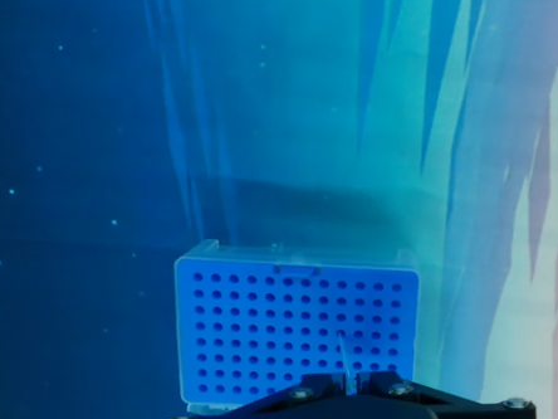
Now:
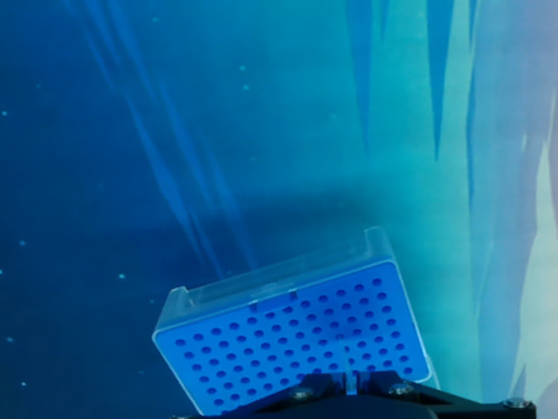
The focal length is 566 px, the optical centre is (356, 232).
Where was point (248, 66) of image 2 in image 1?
[269, 48]
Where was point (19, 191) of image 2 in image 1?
[51, 121]
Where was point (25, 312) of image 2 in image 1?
[20, 239]
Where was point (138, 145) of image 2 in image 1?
[161, 100]
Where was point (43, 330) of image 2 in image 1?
[30, 261]
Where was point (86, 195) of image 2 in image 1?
[104, 137]
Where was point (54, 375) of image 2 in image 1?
[25, 313]
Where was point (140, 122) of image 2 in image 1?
[167, 80]
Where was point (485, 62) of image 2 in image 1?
[477, 87]
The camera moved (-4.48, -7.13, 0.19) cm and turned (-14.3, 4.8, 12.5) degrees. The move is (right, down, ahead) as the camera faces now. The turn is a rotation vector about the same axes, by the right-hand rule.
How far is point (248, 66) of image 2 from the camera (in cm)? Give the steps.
Match in image 1: (269, 48)
Lens distortion: small
Without the rotation = (269, 48) rotated by (14.3, -4.8, -12.5) degrees = (146, -97)
Parallax in y = -97 - 66 = -163 px
Pixels from centre = -97 - 232 = -329 px
Depth = (focal length × move down - pixels from centre × move ahead) / parallax = (566 × (-7.13) - (-329) × 0.19) / (-163) = (-4035.58 - (-62.51)) / (-163) = -3973.07 / (-163) = 24.4 cm
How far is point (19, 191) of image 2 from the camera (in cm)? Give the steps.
Match in image 1: (51, 121)
Lens distortion: small
Without the rotation = (51, 121) rotated by (14.3, -4.8, -12.5) degrees = (-74, 40)
Parallax in y = 40 - 191 = -151 px
Pixels from centre = 40 - 232 = -192 px
Depth = (focal length × move down - pixels from centre × move ahead) / parallax = (566 × (-7.13) - (-192) × 0.19) / (-151) = (-4035.58 - (-36.48)) / (-151) = -3999.1 / (-151) = 26.5 cm
